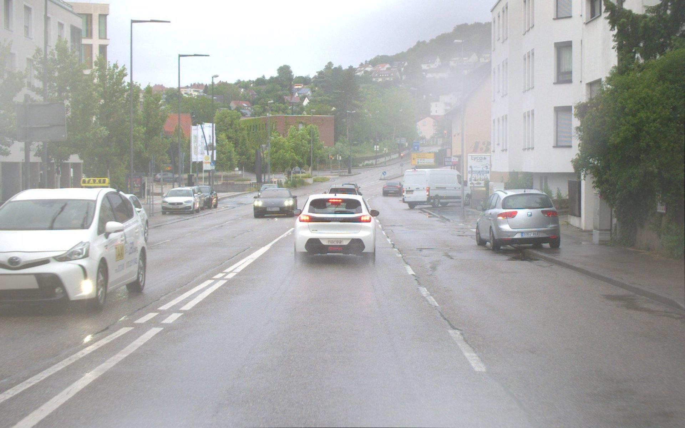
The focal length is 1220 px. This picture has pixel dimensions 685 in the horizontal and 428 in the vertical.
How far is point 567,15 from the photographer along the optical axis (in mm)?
53883

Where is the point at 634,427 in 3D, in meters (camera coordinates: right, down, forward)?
(1.95, 1.43, 8.09)

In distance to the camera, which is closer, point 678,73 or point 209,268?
point 209,268

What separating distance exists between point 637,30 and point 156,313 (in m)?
17.8

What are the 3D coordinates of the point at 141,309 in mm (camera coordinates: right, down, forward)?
(-2588, 1284, 15893)

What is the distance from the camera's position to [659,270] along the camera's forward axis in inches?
880

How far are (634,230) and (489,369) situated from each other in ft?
65.5

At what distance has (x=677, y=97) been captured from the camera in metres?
25.8

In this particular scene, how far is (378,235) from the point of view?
24.4 m

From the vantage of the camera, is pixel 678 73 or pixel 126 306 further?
pixel 678 73

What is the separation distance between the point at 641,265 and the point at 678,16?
7.80 m

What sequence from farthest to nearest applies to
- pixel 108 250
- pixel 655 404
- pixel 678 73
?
pixel 678 73 → pixel 108 250 → pixel 655 404

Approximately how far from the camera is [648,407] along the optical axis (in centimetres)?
900

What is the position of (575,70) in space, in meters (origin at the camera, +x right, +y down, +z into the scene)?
(10.37, -6.09, 53.88)

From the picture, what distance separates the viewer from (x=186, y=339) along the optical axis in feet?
41.9

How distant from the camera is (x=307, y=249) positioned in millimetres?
24394

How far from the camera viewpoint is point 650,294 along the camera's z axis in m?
18.4

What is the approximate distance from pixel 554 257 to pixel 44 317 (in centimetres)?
1510

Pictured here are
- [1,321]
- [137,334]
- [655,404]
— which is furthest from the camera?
[1,321]

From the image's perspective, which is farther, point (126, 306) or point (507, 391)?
point (126, 306)

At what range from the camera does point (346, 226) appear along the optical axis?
24348mm

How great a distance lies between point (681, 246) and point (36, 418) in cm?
1862

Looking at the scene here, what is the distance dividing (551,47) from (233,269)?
113ft
